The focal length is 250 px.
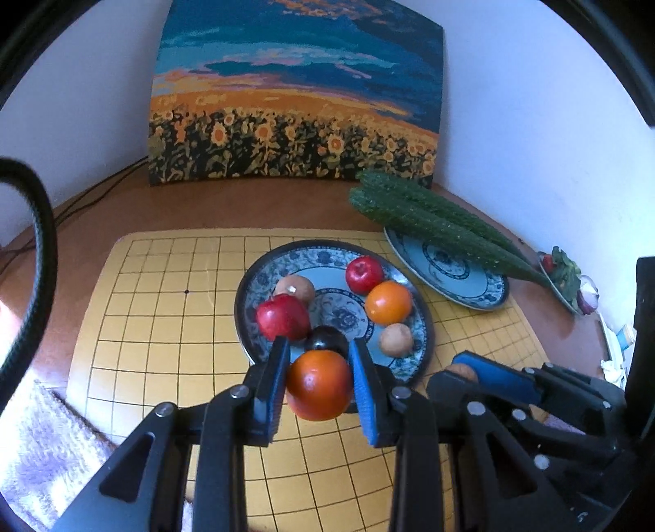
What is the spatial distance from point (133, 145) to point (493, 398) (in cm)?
49.1

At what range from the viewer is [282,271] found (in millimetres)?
199

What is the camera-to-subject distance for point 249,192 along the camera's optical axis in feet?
0.981

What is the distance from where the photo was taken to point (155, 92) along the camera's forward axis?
8.34 inches

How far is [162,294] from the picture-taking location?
0.168 m

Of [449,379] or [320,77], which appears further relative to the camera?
[320,77]

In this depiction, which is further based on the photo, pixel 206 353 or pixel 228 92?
pixel 228 92

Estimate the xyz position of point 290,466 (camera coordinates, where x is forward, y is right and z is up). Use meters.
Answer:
(0.109, -0.015, -0.103)

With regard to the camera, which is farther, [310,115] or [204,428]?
[310,115]

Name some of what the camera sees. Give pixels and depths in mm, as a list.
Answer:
- dark plum (326, 339): 140 mm
- blue patterned fruit plate (262, 272): 188 mm
- red-orange round fruit (320, 386): 95 mm

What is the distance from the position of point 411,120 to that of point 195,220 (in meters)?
0.385

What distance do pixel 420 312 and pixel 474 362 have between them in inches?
3.15

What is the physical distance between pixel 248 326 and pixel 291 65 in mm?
348

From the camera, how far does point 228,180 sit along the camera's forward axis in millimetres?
314

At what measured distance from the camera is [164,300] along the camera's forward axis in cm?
16.5

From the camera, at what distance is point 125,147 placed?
0.266m

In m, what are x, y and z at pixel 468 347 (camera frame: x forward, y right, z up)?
(0.191, 0.137, -0.062)

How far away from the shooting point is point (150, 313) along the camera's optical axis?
0.507 ft
